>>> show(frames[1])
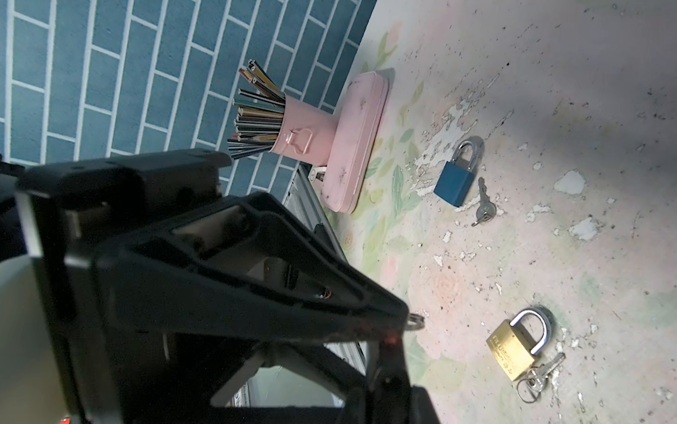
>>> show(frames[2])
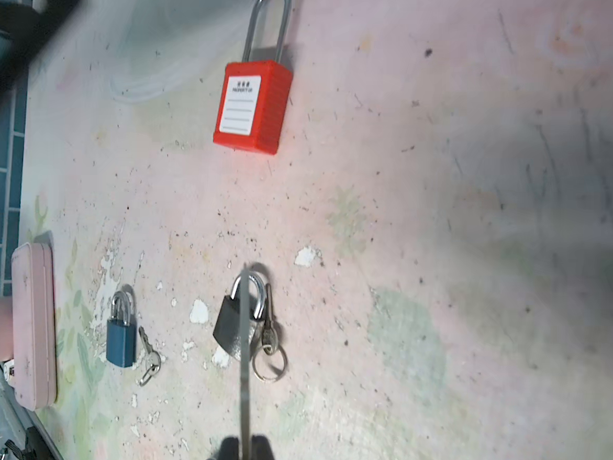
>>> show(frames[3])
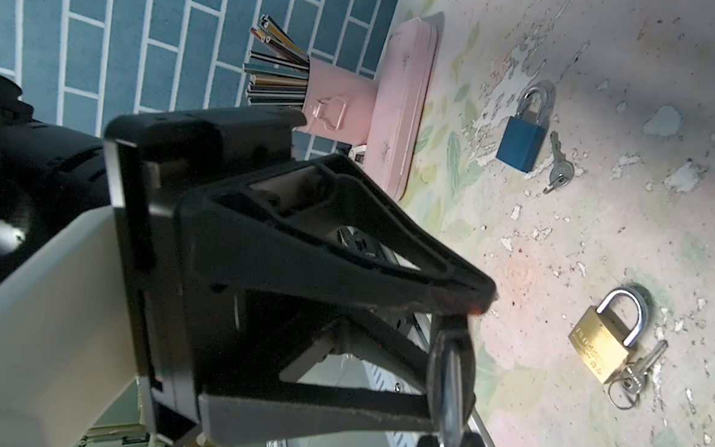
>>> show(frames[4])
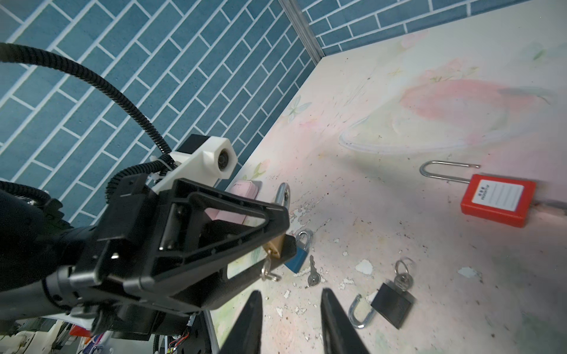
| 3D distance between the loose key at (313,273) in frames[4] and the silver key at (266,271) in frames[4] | 171 mm |
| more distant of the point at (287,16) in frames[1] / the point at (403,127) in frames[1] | the point at (287,16) in frames[1] |
